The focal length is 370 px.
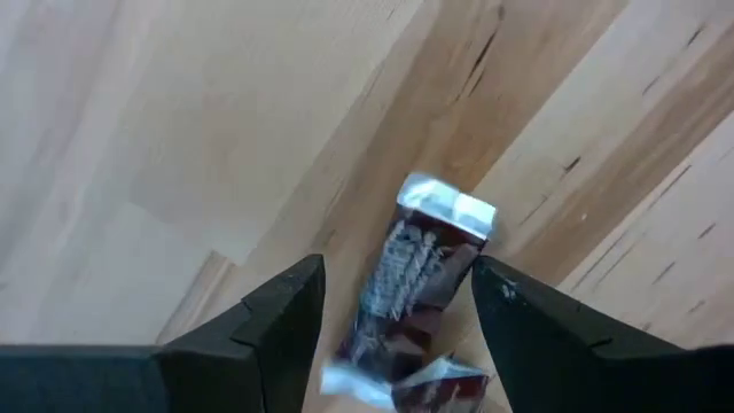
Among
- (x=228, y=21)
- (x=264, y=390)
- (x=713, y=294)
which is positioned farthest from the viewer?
(x=713, y=294)

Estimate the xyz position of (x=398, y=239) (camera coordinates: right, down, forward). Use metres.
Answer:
(0.009, 0.009, 0.112)

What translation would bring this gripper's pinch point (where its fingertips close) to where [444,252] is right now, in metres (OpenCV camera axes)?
(0.012, -0.006, 0.002)

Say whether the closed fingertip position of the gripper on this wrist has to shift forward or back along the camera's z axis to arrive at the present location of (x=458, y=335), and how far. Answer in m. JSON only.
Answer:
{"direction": "forward", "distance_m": 0.023}

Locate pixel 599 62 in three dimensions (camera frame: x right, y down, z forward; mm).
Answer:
(65, -42, 104)

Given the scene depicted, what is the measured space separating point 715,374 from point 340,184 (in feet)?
0.31

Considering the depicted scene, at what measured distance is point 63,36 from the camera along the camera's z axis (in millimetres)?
107

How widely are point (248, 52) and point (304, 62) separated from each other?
0.054 ft

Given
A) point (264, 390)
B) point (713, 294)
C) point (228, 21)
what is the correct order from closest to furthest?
point (264, 390) → point (228, 21) → point (713, 294)

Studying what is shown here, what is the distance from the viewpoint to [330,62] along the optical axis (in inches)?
4.21

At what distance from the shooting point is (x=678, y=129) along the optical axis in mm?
109

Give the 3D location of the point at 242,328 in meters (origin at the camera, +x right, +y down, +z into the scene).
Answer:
(-0.022, 0.020, 0.063)

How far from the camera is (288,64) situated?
10.7 cm

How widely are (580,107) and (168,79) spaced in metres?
0.12

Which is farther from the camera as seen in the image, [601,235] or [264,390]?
[601,235]

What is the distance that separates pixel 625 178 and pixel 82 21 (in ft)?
0.55

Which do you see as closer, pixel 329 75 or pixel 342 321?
pixel 329 75

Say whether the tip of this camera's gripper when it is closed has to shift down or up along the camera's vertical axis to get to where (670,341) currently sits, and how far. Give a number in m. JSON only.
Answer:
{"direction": "down", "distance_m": 0.028}

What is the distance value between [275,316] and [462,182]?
0.235 ft

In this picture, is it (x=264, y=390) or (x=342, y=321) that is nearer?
(x=264, y=390)

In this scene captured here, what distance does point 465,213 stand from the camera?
0.363 feet

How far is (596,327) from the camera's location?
0.07 meters

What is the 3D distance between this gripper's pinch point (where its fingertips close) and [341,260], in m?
0.03

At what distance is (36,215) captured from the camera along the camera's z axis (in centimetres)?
12.5

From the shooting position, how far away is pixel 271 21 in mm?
104

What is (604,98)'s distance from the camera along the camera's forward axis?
4.22 inches

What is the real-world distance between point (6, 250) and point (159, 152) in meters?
0.07
